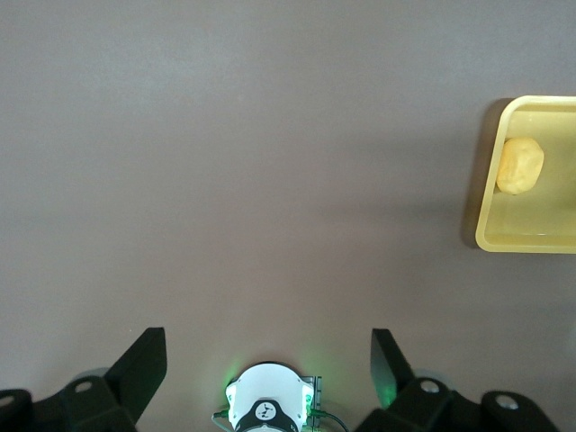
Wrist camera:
(1) Figure out the length of the potato. Tell me briefly.
Solution: In real life, the potato is about 9 cm long.
(2) Distance of the potato from the lens? Tell me briefly.
Solution: The camera is separated from the potato by 53 cm.
